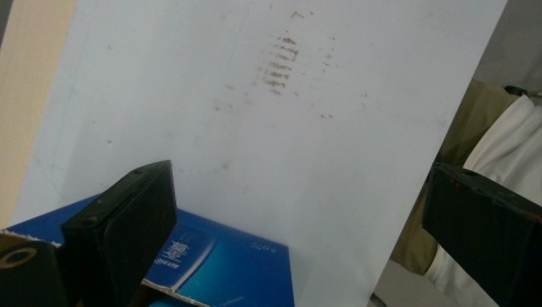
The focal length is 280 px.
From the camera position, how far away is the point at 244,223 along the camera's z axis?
0.37 meters

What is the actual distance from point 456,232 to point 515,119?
1.497ft

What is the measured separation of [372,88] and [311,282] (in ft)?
0.90

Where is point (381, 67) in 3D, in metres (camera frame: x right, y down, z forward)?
(0.143, -0.112, 0.357)

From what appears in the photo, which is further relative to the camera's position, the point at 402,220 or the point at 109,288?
the point at 402,220

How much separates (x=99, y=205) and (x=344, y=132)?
33.0cm

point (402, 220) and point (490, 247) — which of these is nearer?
point (490, 247)

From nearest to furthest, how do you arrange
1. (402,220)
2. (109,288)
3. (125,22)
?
(109,288), (125,22), (402,220)

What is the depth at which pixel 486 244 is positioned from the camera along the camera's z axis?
71 millimetres

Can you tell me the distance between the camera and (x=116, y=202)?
2.70 inches

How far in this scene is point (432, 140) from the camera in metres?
0.37

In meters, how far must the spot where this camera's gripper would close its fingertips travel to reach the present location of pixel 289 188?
0.26

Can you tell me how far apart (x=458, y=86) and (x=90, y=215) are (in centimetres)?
42.8

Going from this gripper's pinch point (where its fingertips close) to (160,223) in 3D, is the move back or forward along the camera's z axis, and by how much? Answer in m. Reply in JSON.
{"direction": "back", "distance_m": 0.028}

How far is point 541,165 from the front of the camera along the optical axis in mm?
391

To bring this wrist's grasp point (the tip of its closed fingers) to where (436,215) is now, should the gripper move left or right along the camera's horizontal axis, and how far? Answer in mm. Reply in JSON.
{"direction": "right", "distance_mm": 44}

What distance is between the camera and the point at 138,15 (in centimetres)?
34.7

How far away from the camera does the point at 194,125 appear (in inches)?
14.20

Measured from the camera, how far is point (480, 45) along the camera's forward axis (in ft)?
1.18

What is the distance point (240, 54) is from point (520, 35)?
41.20 inches

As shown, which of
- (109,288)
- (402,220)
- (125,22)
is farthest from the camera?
(402,220)

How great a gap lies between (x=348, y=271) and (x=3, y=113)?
1.673ft

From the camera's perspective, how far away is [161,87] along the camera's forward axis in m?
0.36

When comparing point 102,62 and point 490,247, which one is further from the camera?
point 102,62

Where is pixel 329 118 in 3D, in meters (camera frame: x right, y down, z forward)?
(0.076, -0.047, 0.362)

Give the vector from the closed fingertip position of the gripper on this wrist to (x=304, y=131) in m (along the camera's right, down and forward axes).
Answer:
(0.034, -0.037, 0.250)

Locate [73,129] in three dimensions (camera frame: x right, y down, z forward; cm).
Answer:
(-25.9, -3.2, 36.1)
